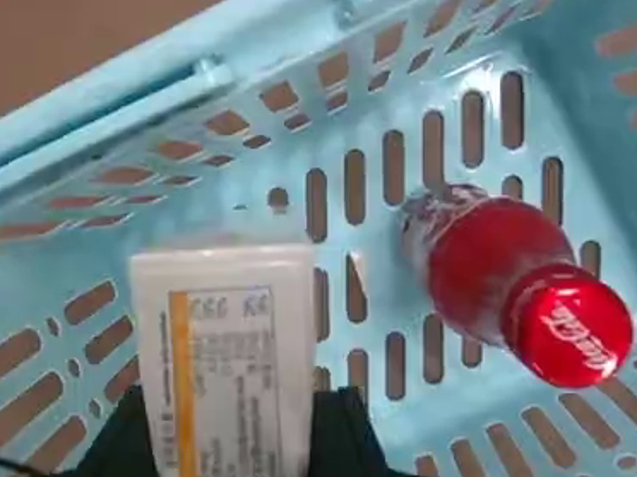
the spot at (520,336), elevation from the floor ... 18.6 cm.
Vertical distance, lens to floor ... 34.5 cm.
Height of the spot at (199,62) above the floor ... 18.0 cm.
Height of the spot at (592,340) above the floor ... 19.1 cm.
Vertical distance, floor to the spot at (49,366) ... 10.3 cm.
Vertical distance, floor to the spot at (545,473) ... 7.6 cm.
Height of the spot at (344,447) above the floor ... 23.0 cm.
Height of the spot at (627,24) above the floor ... 5.8 cm.
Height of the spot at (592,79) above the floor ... 1.8 cm.
